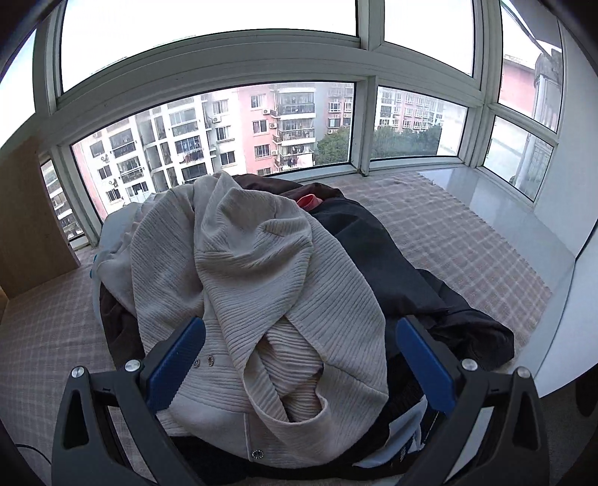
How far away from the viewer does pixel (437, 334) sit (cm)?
Approximately 25.7 cm.
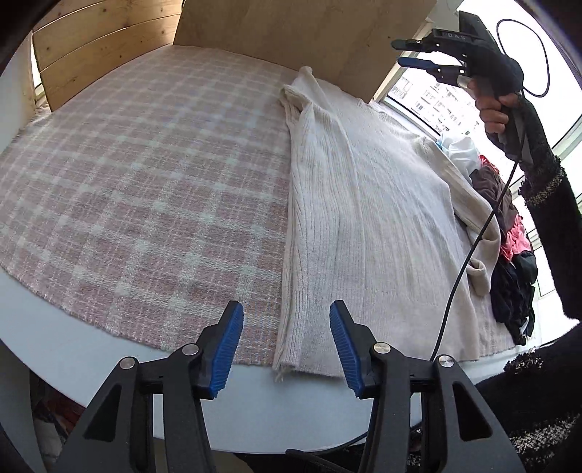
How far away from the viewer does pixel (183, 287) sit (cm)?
Approximately 13.5 cm.
